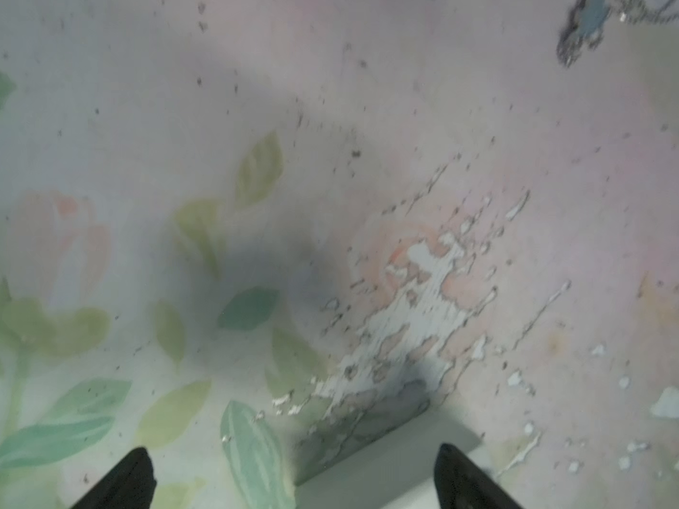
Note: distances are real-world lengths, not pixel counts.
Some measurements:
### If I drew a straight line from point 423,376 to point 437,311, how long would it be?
about 1.1 inches

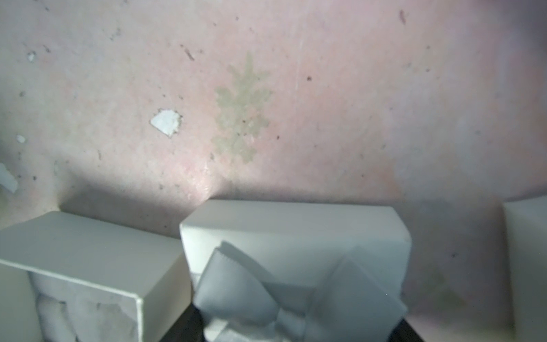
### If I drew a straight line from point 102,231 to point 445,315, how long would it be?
about 5.9 inches

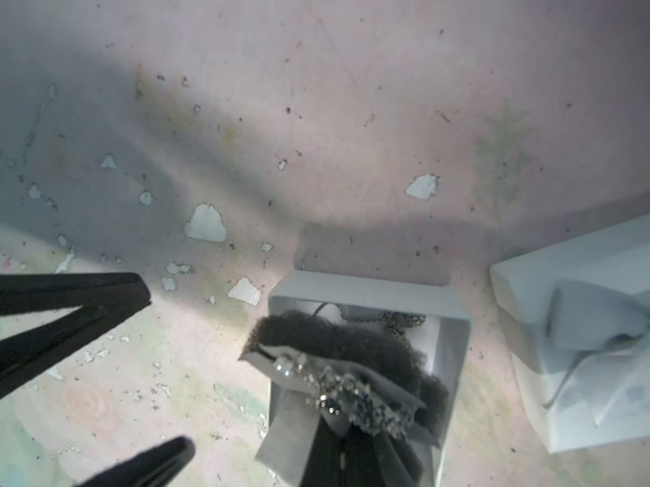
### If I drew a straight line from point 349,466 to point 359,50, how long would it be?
about 5.0 inches

